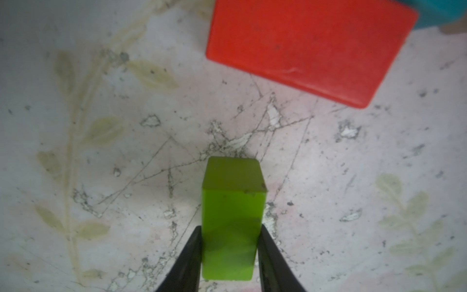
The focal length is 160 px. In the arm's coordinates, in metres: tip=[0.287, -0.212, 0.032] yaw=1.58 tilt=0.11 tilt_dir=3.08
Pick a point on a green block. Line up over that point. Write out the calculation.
Green block: pixel (232, 197)
Going straight down, the gripper lands at: (230, 235)
Gap right in the image ≈ 0.000 m
Gap up in the image ≈ 0.032 m
Image right, in the arm's axes = (cos(yaw), sin(yaw)) = (cos(1.58), sin(1.58)) = (-0.009, 1.000)
Image up, in the arm's axes = (-sin(yaw), cos(yaw)) = (-1.000, -0.009)
Move = gap right · image right + gap up · image up = 0.000 · (-0.009, 1.000) + 0.032 · (-1.000, -0.009) = (-0.032, 0.000) m
Goal = tip + move = (0.287, -0.212) + (-0.032, 0.000) = (0.255, -0.212) m
Distance to move = √((-0.032)² + 0.000²) = 0.032 m
Lined up before moving (within 0.02 m)? 0.032 ≥ 0.02, so no
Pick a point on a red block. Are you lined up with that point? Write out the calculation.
Red block: pixel (308, 50)
Going straight down, the gripper lands at: (230, 235)
Gap right in the image ≈ 0.024 m
Gap up in the image ≈ 0.087 m
Image right, in the arm's axes = (cos(yaw), sin(yaw)) = (cos(1.58), sin(1.58)) = (-0.009, 1.000)
Image up, in the arm's axes = (-sin(yaw), cos(yaw)) = (-1.000, -0.009)
Move = gap right · image right + gap up · image up = 0.024 · (-0.009, 1.000) + 0.087 · (-1.000, -0.009) = (-0.087, 0.023) m
Goal = tip + move = (0.287, -0.212) + (-0.087, 0.023) = (0.200, -0.189) m
Distance to move = √((-0.087)² + 0.023²) = 0.090 m
Lined up (within 0.02 m)? 0.090 ≥ 0.02, so no
